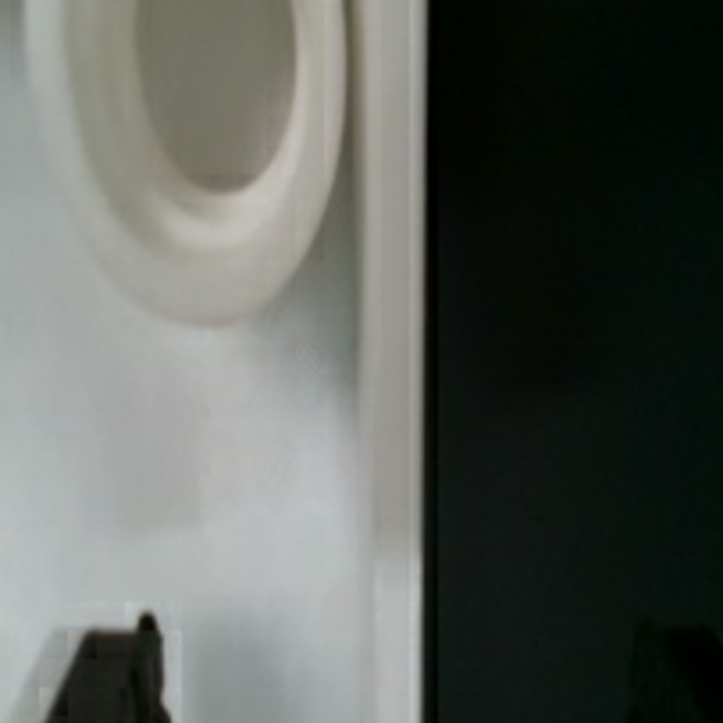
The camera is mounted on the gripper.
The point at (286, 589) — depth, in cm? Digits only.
10.8

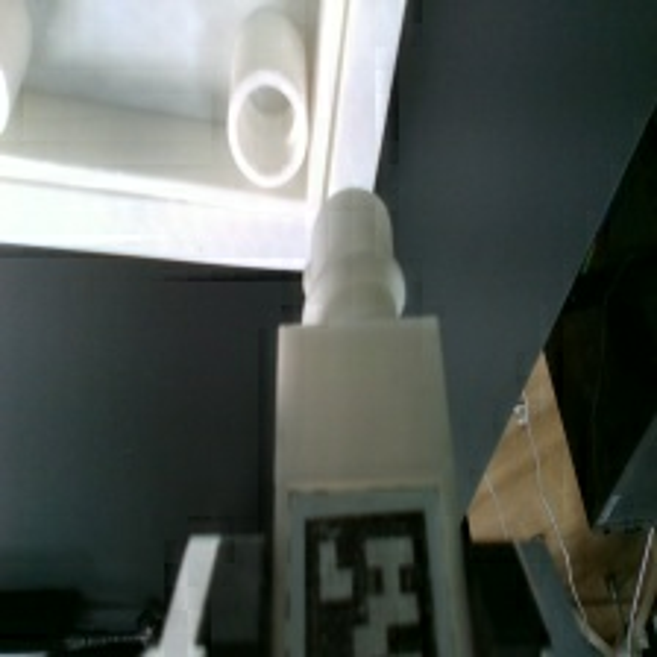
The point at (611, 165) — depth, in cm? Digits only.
25.3

